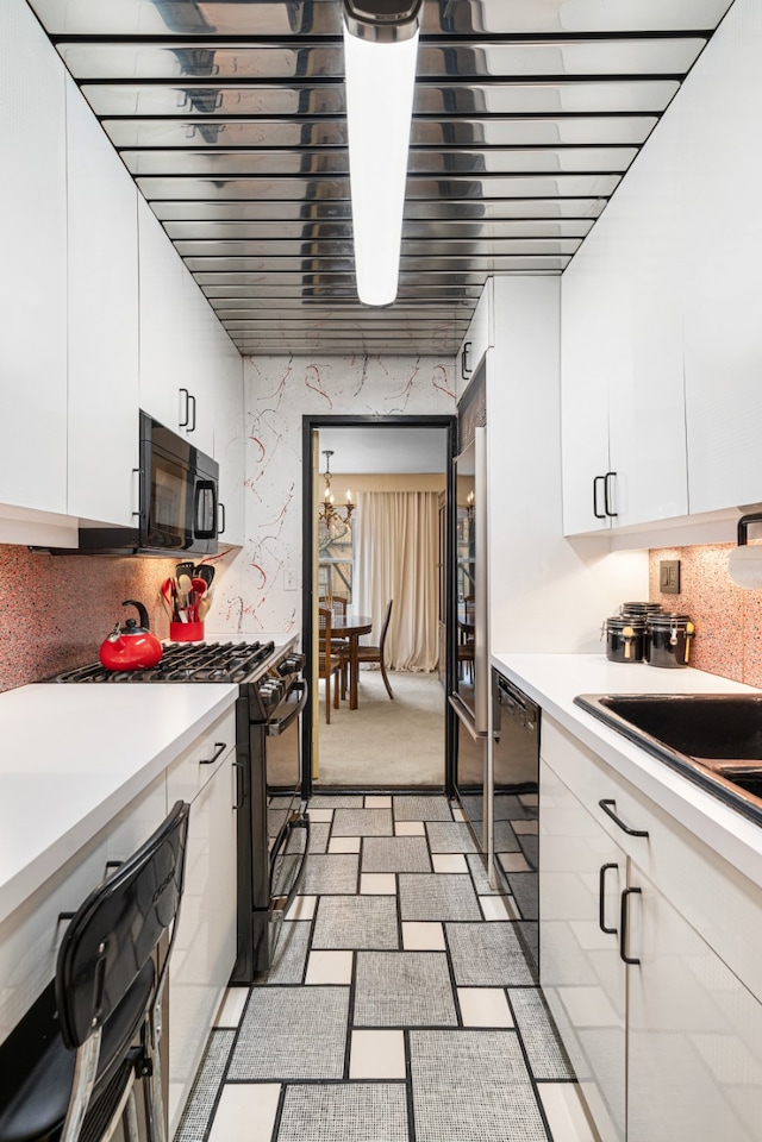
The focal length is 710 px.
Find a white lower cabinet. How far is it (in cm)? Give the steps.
Position in the image: (203, 904)
Edges: (170, 1136), (220, 719)
Span in the image = sqrt((220 - 170)**2 + (1136 - 719)**2) = 420 px
Physical span ~ 81.9 cm
Distance from the camera = focal length * physical span / span in the image = 710 * 81.9 / 420 = 138.5 cm
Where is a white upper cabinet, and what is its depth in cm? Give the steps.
Position in the image: (99, 321)
Edges: (67, 79), (106, 521)
Span in the image = sqrt((106 - 67)**2 + (521 - 79)**2) = 444 px
Physical span ~ 89.1 cm
Distance from the camera = focal length * physical span / span in the image = 710 * 89.1 / 444 = 142.5 cm
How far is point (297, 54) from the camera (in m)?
1.285
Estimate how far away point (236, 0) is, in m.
1.183
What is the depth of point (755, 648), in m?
1.539
